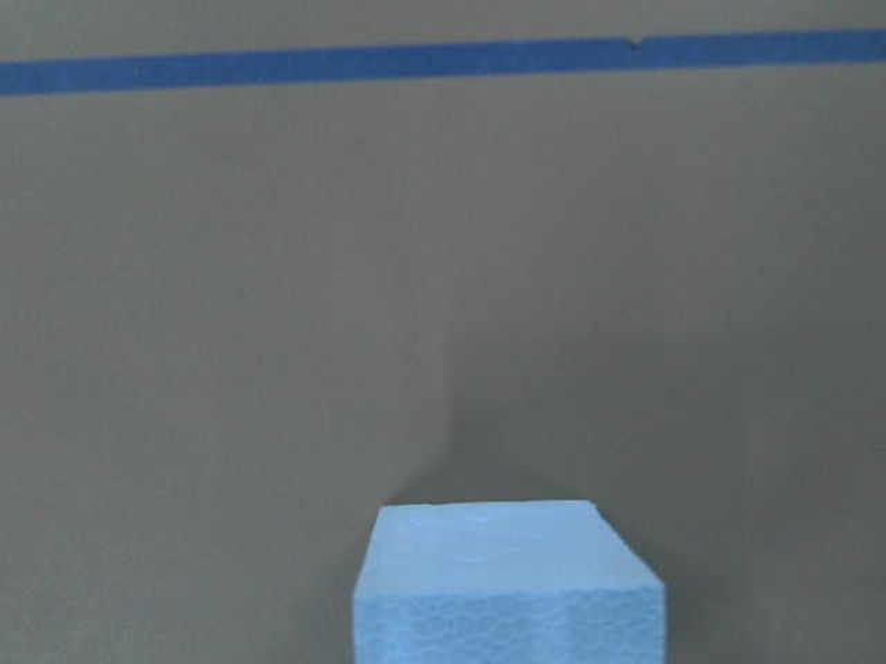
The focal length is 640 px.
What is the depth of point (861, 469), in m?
0.188
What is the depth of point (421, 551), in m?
0.147
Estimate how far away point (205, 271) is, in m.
0.188
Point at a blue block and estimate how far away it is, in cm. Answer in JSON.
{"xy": [533, 581], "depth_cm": 12.8}
